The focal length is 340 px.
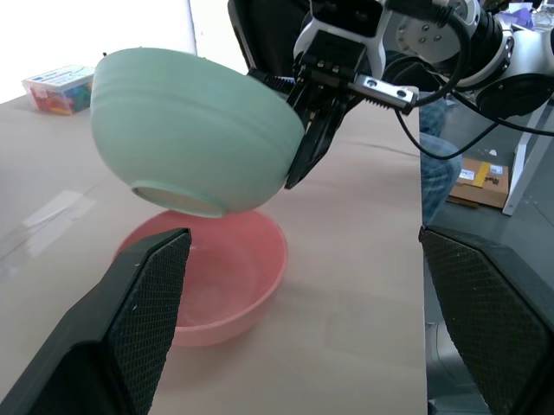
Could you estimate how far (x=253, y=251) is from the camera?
30.5 centimetres

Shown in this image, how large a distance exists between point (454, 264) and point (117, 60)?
160 mm

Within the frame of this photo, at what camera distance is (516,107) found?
326mm

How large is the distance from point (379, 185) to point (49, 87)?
58.2 centimetres

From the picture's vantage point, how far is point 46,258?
0.331 m

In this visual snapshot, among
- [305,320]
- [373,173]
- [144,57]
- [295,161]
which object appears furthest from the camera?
[373,173]

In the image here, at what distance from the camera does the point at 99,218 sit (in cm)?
37.6

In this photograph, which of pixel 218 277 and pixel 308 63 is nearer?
pixel 308 63

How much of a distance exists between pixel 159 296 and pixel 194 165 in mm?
97

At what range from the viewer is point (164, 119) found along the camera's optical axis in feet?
0.504

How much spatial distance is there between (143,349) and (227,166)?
111 millimetres

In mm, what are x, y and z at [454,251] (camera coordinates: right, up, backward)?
(43, -10, -83)

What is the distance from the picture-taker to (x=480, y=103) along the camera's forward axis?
1.090ft

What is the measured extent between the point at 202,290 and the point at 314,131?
163 mm

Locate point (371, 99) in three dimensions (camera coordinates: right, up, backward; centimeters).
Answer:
(5.7, 6.6, -20.7)

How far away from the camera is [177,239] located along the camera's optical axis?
91 mm

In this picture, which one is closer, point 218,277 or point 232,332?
point 232,332

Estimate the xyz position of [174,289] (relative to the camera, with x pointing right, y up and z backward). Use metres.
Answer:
(-0.026, -0.020, -0.086)

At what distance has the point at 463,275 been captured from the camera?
3.13 inches

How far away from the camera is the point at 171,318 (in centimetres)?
8.4

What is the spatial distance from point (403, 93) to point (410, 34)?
112 mm

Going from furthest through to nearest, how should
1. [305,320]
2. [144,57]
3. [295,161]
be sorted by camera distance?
[305,320], [295,161], [144,57]

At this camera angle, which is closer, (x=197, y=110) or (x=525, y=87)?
(x=197, y=110)
